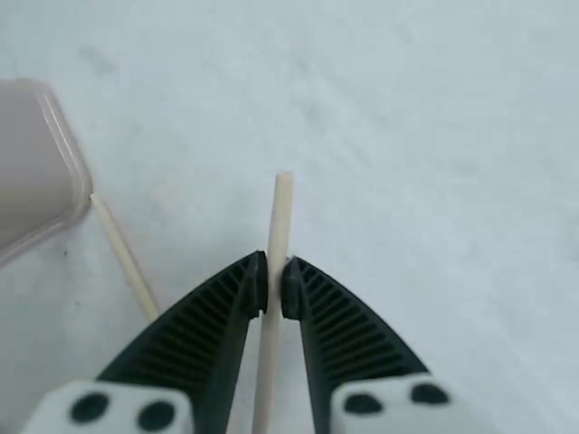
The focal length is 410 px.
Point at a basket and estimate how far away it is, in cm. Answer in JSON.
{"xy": [32, 173], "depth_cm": 16.5}
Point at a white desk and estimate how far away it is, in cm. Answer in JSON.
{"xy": [434, 127], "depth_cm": 15.1}
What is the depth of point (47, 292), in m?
0.191
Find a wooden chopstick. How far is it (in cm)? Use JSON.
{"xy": [281, 218], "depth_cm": 15.3}
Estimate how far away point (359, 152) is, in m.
0.156
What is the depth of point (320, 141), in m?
0.160
